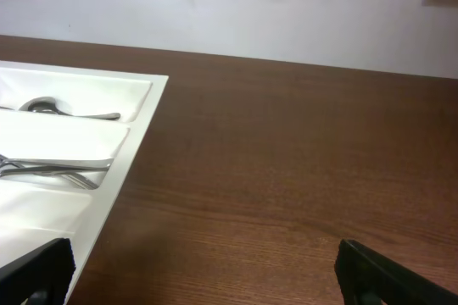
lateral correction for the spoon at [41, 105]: left: 9 in
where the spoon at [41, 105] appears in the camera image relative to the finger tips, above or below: above
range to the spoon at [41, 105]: 15 in
